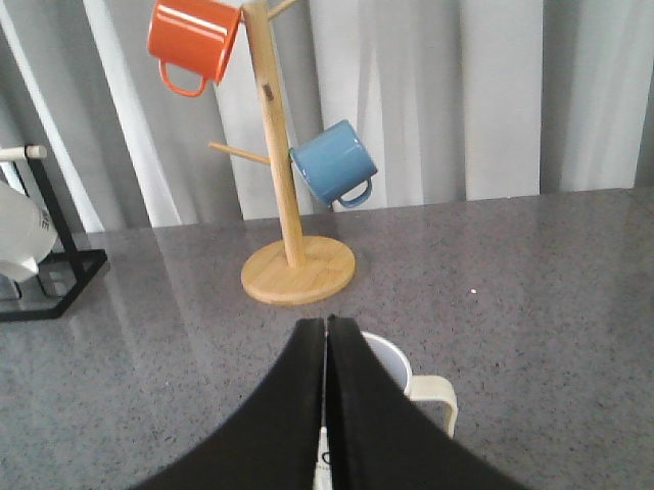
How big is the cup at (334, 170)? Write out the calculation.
True size ≈ 6.7 cm
Edge pixels: (309, 186), (367, 151)
Size in the image = √((367 − 309)² + (186 − 151)²) = 68 px
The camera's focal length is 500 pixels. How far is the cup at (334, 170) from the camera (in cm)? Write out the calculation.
Depth = focal length × true size ÷ size in the image = 500 × 6.7 ÷ 68 = 49.3 cm
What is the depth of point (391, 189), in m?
0.697
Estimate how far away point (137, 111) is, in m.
0.649
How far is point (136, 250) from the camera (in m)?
0.682
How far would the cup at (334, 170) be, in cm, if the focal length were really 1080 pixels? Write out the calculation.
Depth = focal length × true size ÷ size in the image = 1080 × 6.7 ÷ 68 = 106.4 cm
